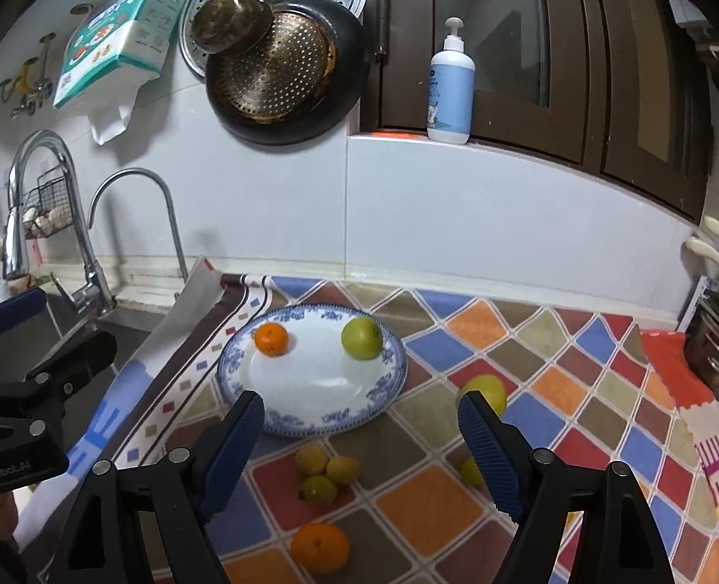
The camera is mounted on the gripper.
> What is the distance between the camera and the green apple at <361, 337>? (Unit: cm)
The green apple at <361, 337> sits about 33.3 cm away.
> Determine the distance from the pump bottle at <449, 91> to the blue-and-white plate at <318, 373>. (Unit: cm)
~38.5 cm
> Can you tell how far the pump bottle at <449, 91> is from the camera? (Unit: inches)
The camera is 12.2 in from the pump bottle at <449, 91>.
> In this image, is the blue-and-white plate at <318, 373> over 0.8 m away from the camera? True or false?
false
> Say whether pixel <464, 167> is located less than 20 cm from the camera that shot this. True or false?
false
